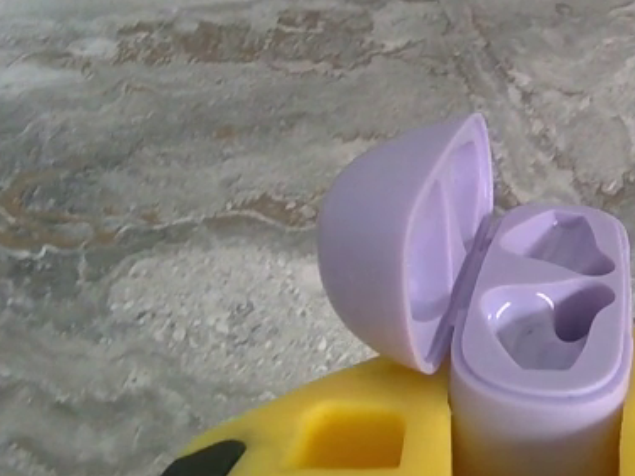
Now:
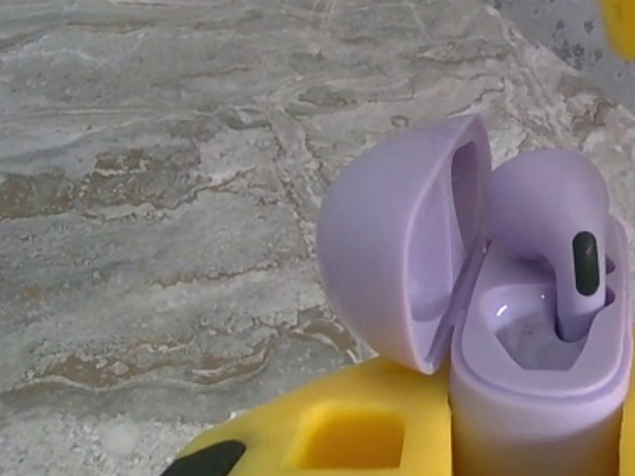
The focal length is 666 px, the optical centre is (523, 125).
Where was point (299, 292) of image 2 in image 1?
hidden
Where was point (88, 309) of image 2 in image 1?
[276, 153]
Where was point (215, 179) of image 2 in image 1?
[387, 46]
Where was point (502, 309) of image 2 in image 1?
moved
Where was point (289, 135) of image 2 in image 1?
[456, 12]
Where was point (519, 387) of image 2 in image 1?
moved
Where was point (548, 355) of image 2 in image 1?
moved
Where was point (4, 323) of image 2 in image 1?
[203, 156]
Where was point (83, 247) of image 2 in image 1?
[269, 95]
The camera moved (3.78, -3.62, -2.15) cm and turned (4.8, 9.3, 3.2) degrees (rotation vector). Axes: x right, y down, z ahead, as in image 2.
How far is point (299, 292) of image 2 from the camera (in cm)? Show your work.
In image 1: hidden, so can't triangulate
Depth by eye ≈ 32.7 cm
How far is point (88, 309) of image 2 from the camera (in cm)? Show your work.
In image 1: (276, 153)
Lens distortion: small
Corrected for the turn = (276, 153) rotated by (-4.8, -9.3, -3.2) degrees = (145, 232)
Disparity in y = 232 − 309 = -77 px
Pixels from centre = 232 − 125 = 107 px
Depth = (focal length × move down − pixels from centre × move ahead) ÷ disparity = (666 × (-3.62) − 107 × (-2.15)) ÷ (-77) = (-2410.92 − (-230.05)) ÷ (-77) = -2180.87 ÷ (-77) = 28.3 cm
